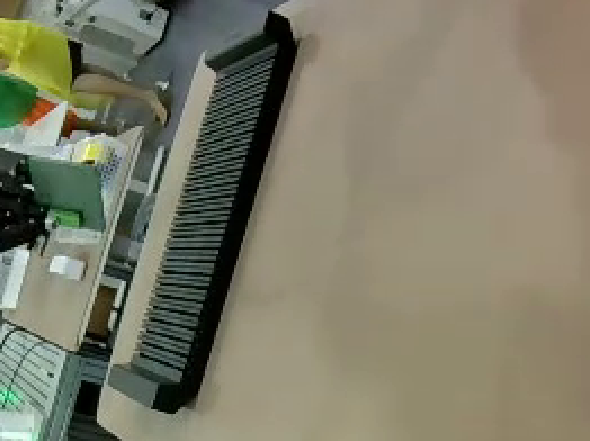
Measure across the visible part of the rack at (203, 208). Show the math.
Physical size ≈ 47.6 cm
Opposite edges: (147, 405), (269, 16)
Size in pixels = √((269 − 147)² + (405 − 16)²) = 408 px
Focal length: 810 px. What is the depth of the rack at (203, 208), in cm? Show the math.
Distance = focal length × physical size ÷ size in pixels = 810 × 47.6 ÷ 408 = 94.5 cm
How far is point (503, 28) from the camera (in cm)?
58.3
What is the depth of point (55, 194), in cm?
97.0
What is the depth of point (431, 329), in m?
0.582
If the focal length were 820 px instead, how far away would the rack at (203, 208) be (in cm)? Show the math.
Distance = focal length × physical size ÷ size in pixels = 820 × 47.6 ÷ 408 = 95.7 cm
